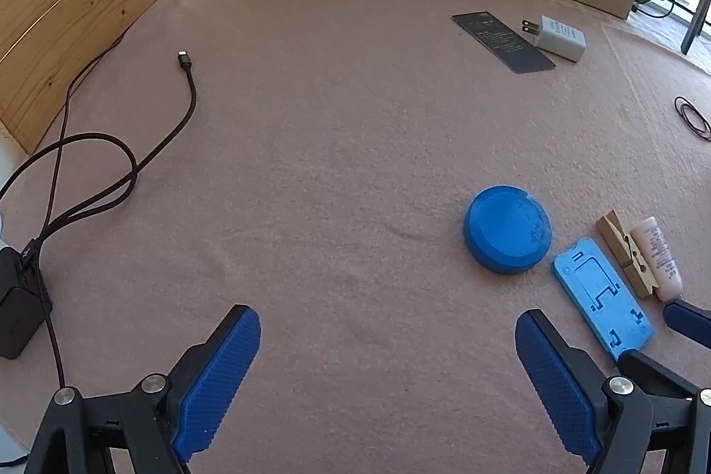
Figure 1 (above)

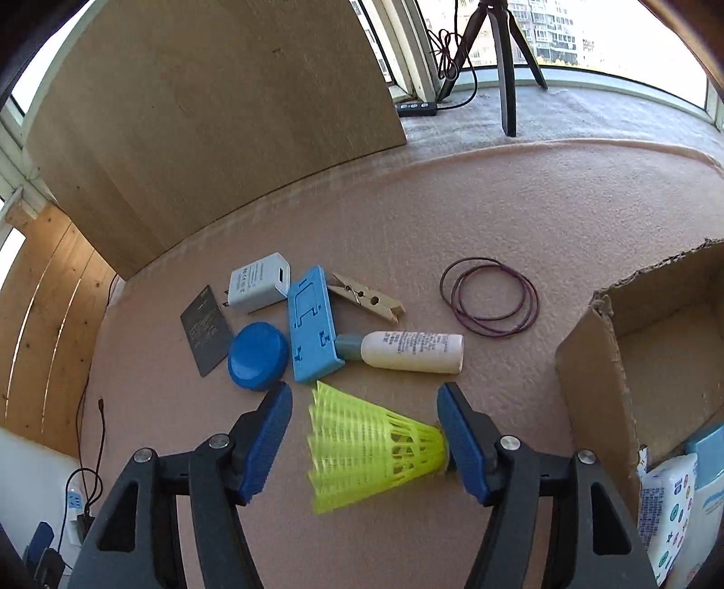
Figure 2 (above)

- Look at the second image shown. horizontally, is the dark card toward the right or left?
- Left
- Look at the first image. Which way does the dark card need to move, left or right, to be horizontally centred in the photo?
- Left
